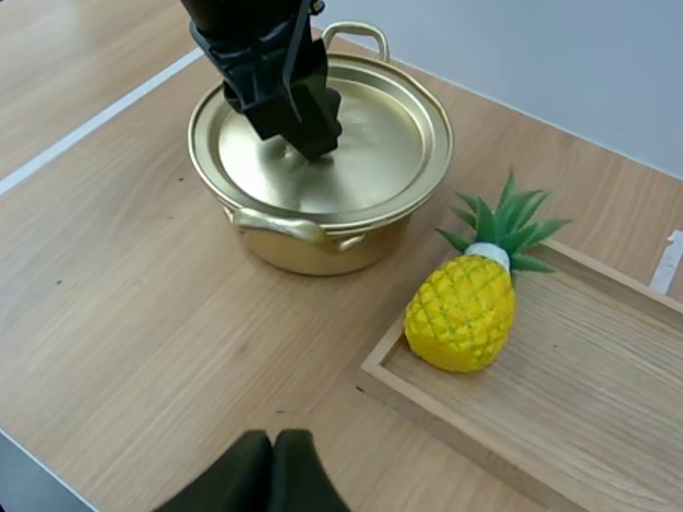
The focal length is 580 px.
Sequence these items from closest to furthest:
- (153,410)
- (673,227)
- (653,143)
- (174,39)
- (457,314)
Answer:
(457,314), (153,410), (673,227), (653,143), (174,39)

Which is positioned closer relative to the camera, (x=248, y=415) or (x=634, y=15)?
(x=248, y=415)

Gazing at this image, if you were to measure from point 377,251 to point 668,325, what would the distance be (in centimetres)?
19.6

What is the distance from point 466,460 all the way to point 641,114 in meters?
0.316

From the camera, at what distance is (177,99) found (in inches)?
20.48

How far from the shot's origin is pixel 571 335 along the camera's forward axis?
1.209 ft

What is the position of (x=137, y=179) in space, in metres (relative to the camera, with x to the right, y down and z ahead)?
(-0.159, -0.059, 0.456)

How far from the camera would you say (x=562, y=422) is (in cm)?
33.1

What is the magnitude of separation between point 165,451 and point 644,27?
43.1cm

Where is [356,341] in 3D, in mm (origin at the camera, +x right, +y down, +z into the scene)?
(10, 55, 371)

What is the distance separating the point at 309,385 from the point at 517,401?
12.4 cm

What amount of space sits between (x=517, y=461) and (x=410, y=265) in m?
0.158

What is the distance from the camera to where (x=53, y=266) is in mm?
400

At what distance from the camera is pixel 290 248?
1.210ft

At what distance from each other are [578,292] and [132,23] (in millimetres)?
494

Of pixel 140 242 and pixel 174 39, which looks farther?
pixel 174 39

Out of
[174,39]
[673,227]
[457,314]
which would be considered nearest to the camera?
[457,314]

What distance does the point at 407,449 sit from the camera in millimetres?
327

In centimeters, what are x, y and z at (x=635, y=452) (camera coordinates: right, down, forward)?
(16.7, 11.2, 32.1)

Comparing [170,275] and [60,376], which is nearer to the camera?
[60,376]

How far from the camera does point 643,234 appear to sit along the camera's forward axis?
43.8cm

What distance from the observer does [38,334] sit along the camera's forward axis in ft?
1.199

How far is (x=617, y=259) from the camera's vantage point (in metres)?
0.422
